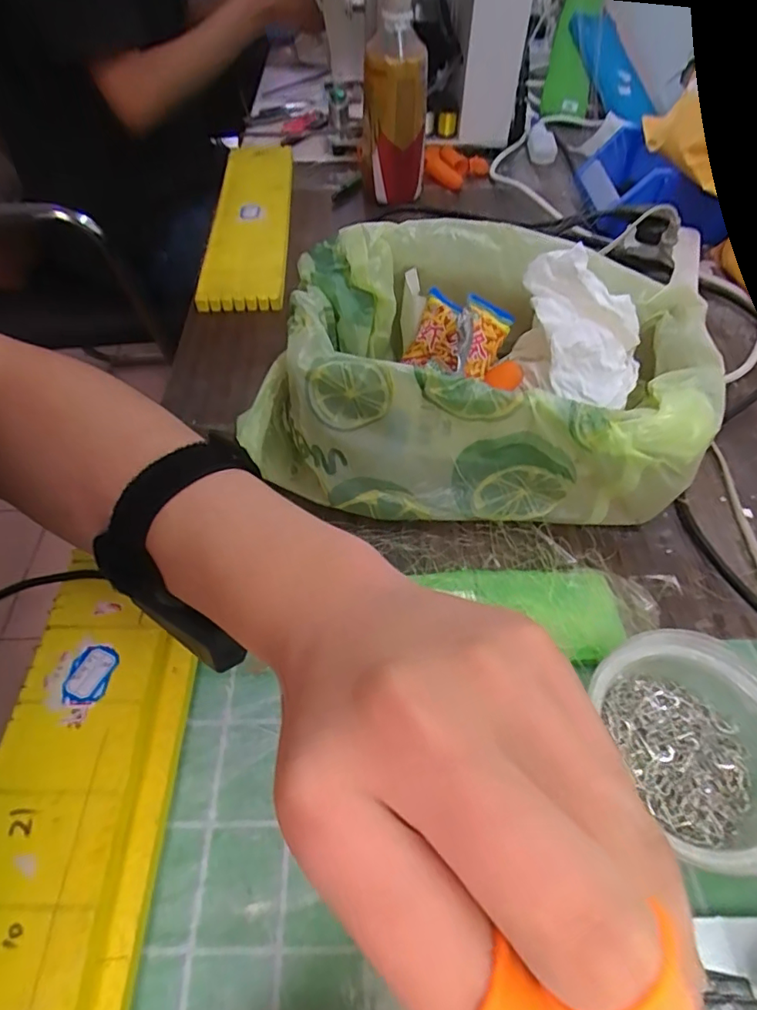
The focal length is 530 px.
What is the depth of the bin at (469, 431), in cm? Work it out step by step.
Edge pixels: (241, 415), (722, 424)
Actual size ≈ 32.0 cm
Size in the image = sqrt((722 - 241)^2 + (424 - 415)^2) = 481 px
Distance from the camera = focal length * actual size / size in the image = 530 * 32.0 / 481 = 35.3 cm
